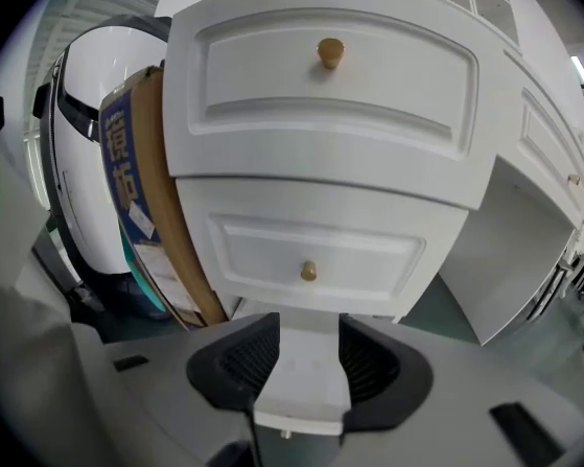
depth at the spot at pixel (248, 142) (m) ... 0.138
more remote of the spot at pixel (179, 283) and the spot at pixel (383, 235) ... spot at pixel (179, 283)
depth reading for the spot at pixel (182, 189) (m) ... 0.188
